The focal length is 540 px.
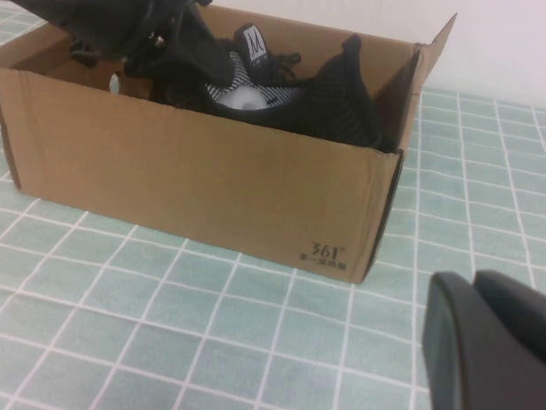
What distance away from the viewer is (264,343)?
357 millimetres

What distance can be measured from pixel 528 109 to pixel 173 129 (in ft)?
1.63

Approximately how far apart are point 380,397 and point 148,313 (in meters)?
0.16

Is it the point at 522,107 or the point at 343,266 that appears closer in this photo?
the point at 343,266

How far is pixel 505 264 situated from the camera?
1.451 ft

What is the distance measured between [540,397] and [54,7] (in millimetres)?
318

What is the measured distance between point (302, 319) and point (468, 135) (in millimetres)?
355

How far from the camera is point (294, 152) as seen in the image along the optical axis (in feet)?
1.20

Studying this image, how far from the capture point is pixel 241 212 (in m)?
0.41

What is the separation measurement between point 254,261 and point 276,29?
24.0 centimetres

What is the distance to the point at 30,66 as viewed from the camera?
0.42m

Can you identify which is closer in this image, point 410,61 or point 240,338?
point 240,338

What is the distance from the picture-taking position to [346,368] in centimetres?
34.6

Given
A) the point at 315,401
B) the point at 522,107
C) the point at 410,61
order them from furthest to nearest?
the point at 522,107, the point at 410,61, the point at 315,401

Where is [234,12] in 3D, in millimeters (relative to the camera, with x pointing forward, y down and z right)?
(529, -186, -37)

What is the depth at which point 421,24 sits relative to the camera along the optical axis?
0.67 meters

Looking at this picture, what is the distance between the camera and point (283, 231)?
1.326ft

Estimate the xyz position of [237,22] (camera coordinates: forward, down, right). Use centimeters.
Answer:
(53.4, -17.8, -3.5)

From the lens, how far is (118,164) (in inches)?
16.50

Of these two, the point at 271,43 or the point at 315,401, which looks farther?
the point at 271,43

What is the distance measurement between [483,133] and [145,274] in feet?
1.40

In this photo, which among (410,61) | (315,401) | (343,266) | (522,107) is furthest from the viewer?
(522,107)

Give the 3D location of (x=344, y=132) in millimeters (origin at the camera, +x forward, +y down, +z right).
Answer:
(425, -57, 56)
